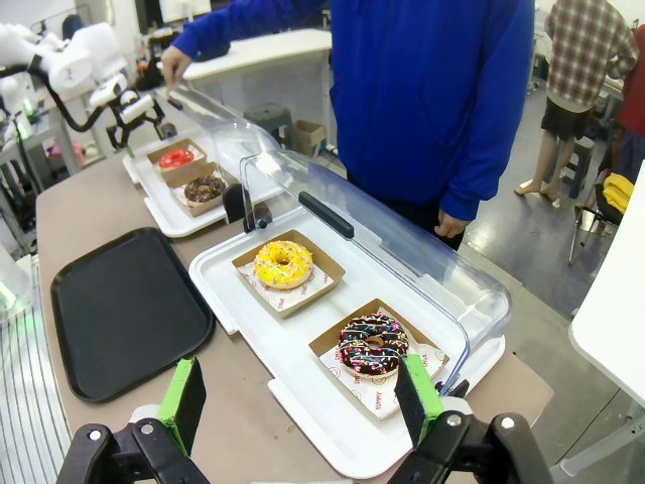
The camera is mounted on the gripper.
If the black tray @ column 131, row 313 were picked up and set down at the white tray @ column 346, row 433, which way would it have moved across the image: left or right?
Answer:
right
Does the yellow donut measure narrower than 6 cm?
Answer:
no
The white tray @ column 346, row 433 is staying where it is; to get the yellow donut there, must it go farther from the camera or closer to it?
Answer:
closer
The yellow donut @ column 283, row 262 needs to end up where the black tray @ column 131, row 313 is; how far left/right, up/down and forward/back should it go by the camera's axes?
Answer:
left: 25.9 cm, down: 8.6 cm and back: 4.4 cm
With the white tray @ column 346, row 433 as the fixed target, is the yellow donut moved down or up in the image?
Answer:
down
